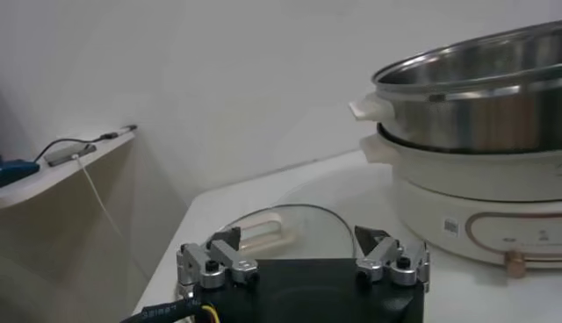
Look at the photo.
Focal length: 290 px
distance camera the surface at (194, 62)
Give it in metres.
Depth: 0.668 metres.
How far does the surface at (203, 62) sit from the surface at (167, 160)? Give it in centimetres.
Roughly 26.7 centimetres.
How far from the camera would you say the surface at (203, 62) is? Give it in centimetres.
66.8 centimetres, roughly.
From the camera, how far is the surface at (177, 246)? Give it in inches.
I'd say 21.8 inches.
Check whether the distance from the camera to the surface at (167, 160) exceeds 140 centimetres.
no
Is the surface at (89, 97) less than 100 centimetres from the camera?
yes
